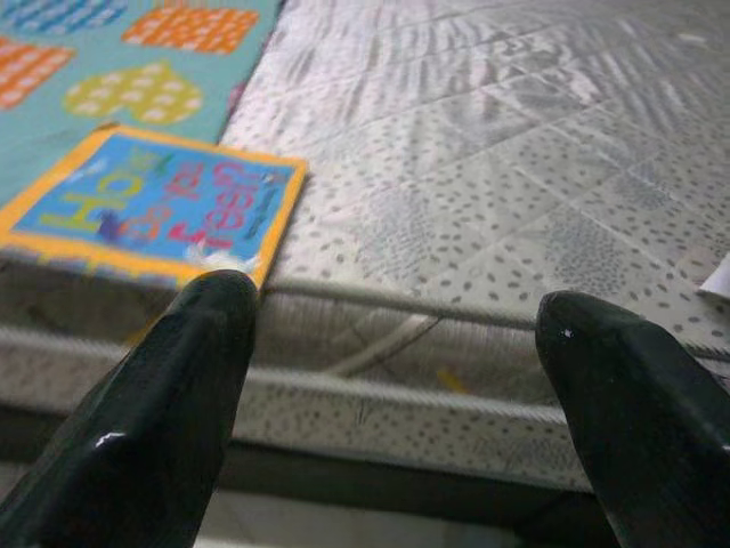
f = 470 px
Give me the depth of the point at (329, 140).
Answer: 45.2 centimetres
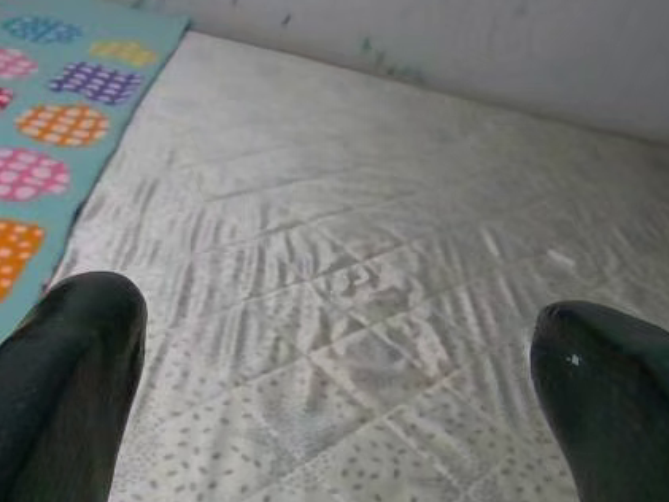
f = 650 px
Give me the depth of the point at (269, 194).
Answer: 89.1 centimetres
